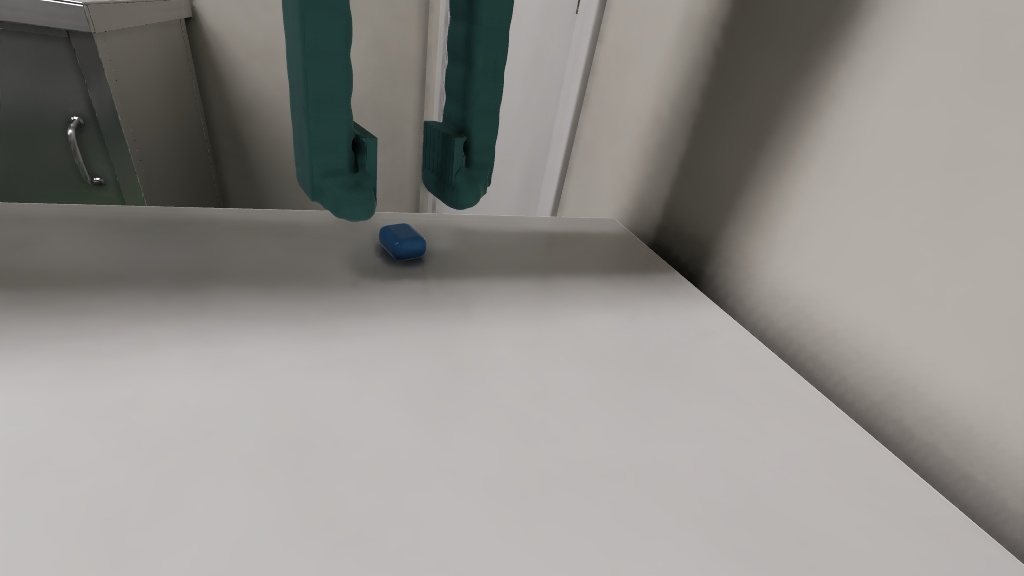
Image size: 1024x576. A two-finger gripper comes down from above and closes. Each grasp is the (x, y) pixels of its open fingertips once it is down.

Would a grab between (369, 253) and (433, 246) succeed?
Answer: Yes

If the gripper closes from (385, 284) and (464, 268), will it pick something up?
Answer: No

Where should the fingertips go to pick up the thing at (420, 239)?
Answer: [[368, 255], [429, 242]]

